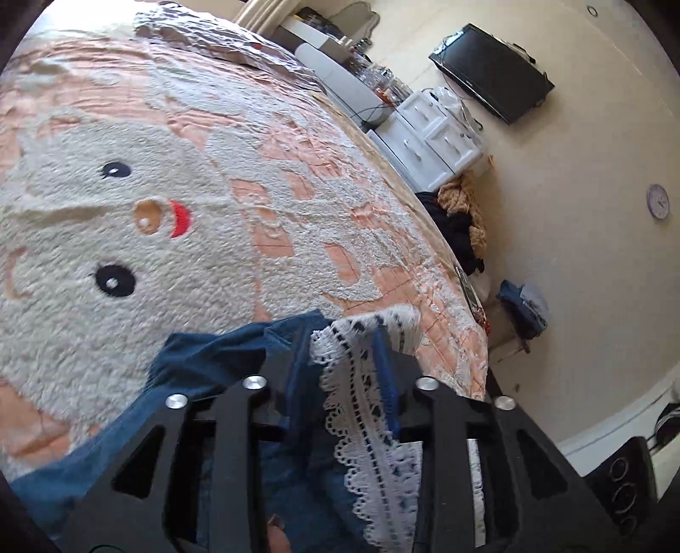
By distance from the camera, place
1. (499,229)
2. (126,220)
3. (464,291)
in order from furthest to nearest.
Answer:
(499,229), (464,291), (126,220)

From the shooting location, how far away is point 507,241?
136.6 cm

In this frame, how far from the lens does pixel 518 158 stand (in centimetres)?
123.7

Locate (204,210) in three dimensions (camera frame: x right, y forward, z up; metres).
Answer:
(-0.120, 0.206, 0.054)

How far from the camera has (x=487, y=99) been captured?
1.206m

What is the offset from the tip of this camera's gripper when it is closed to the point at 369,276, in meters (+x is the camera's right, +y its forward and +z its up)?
(0.038, 0.201, 0.029)

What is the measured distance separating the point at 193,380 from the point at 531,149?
184.6 cm

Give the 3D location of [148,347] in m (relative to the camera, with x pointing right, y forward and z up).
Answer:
(-0.116, 0.122, -0.046)

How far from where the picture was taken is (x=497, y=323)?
1329mm

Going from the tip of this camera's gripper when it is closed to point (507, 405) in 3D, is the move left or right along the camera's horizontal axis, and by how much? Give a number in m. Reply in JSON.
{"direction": "right", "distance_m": 0.052}

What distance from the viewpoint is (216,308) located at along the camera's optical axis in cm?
17.1

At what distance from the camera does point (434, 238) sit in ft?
1.934

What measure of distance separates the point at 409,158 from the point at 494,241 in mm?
725

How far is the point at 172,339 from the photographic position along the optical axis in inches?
4.65

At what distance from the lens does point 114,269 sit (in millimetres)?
127

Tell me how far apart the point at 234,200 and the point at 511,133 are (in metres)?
1.752

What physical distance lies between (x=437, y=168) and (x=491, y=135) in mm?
562

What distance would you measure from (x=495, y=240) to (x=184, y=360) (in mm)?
1680

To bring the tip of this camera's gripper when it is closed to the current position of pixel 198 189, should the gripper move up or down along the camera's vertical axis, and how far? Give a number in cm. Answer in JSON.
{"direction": "up", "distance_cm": 11.3}

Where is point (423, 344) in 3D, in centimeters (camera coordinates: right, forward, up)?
(11.1, 32.6, -9.7)

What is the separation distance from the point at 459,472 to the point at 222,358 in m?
0.127

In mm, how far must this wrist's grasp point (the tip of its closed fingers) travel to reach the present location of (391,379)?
48

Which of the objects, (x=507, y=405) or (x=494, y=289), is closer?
(x=507, y=405)

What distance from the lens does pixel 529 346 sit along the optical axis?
1.317m

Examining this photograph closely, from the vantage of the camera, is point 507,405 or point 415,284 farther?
point 415,284

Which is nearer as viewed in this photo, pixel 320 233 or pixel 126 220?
pixel 126 220

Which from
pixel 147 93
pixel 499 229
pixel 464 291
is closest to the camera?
pixel 147 93
